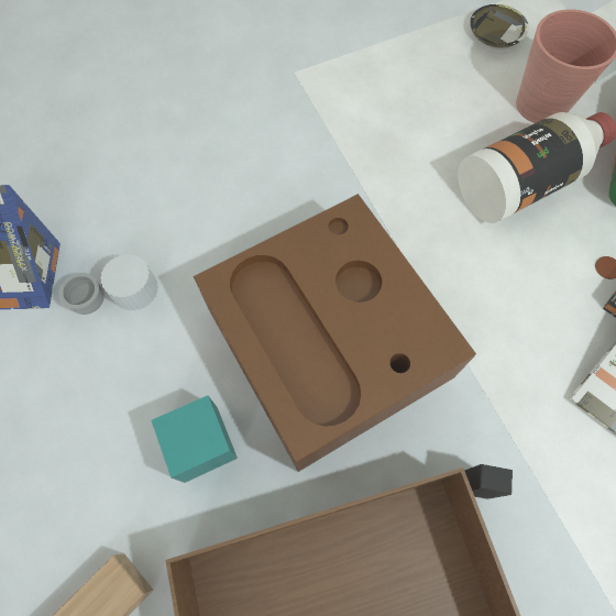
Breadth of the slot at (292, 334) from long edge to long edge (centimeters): 4.6
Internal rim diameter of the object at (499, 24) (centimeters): 5.5
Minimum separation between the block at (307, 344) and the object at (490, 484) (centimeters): 6.2
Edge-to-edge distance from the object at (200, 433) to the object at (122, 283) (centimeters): 10.7
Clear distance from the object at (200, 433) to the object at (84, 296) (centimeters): 12.2
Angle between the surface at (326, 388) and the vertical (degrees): 90
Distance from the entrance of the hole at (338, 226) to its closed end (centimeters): 0.6
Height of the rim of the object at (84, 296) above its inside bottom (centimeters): 1.3
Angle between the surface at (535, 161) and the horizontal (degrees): 21
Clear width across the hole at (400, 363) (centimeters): 1.4
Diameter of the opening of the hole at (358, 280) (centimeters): 3.4
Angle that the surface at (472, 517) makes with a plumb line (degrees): 1
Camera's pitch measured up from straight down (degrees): 23
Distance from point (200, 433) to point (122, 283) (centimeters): 14.6
